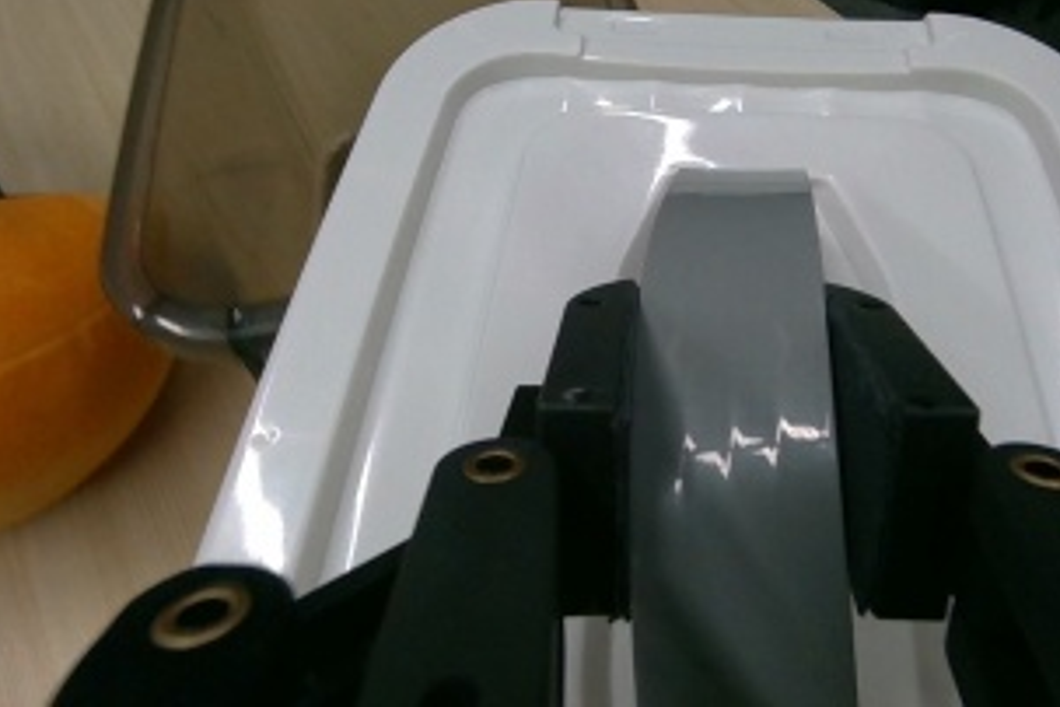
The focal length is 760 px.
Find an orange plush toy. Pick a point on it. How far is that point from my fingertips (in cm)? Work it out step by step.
Where the fingertips would meet: at (706, 345), depth: about 11.2 cm
Orange plush toy: at (36, 372), depth: about 23.1 cm
Ahead = object depth - fingertip depth = 23.1 - 11.2 = 11.9 cm
Right of the fingertips: about -19.6 cm
Down from the fingertips: about 1.7 cm
Total distance = sqrt(ahead^2 + right^2 + down^2) = sqrt(11.9^2 + (-19.6)^2 + 1.7^2) = 23.0 cm
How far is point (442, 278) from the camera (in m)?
0.146
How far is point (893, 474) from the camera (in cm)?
7.2
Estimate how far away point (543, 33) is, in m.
0.181
